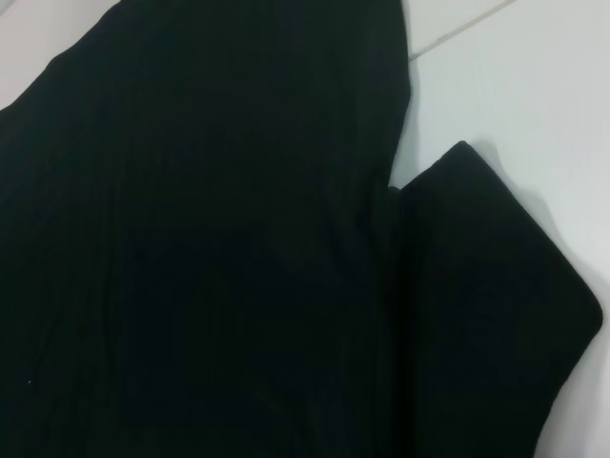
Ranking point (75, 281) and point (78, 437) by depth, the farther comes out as point (75, 281).
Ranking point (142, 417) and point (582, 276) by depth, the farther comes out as point (142, 417).
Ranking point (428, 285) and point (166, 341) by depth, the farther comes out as point (166, 341).
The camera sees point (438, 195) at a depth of 271 millimetres.
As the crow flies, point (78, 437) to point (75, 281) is 122 millimetres.
